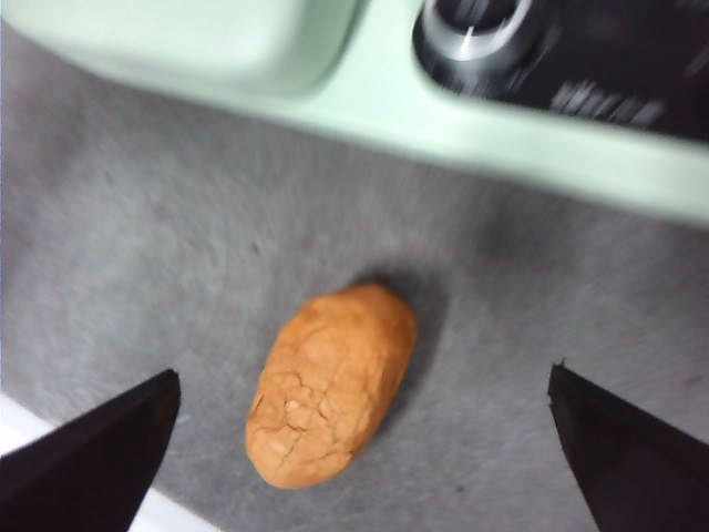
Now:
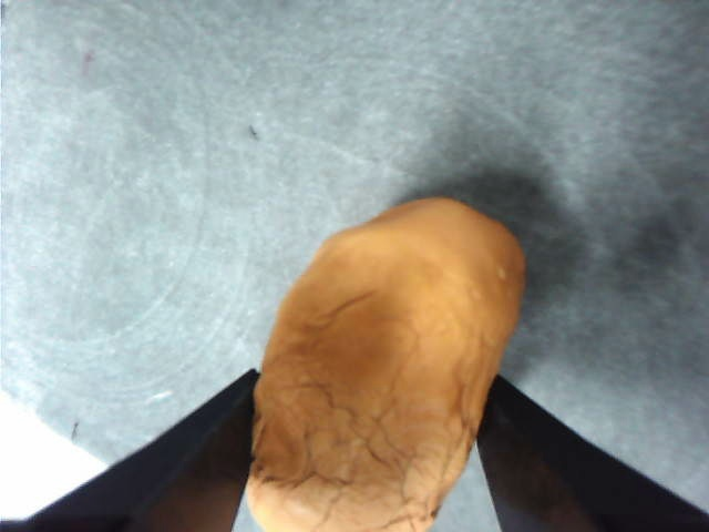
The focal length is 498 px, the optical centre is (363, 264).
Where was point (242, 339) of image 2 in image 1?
[240, 375]
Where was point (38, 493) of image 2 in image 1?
hidden
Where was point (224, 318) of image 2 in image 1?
[230, 362]
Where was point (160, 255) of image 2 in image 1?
[191, 322]
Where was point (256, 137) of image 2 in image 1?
[257, 251]
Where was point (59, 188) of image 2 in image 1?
[129, 282]
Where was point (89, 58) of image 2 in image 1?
[160, 205]
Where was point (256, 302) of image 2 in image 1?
[251, 350]
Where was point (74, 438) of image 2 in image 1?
hidden
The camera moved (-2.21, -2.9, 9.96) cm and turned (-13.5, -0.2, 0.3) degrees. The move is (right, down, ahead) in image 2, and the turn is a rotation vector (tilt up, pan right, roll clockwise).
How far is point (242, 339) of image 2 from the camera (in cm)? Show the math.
Match in image 1: (240, 375)
Lens distortion: small
Without the rotation = (240, 375) rotated by (13.5, 0.2, -0.3) degrees = (245, 256)
Shift in y = 256 − 339 = -83 px
Pixels from centre = 256 − 264 = -8 px
Depth = (focal length × move down − pixels from centre × move ahead) / shift = (498 × (-2.9) − (-8) × 9.96) / (-83) = (-1444.2 − (-79.68)) / (-83) = -1364.52 / (-83) = 16.4 cm
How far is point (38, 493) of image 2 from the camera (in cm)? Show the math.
Match in image 1: hidden, so can't triangulate
Depth ≈ 21.8 cm
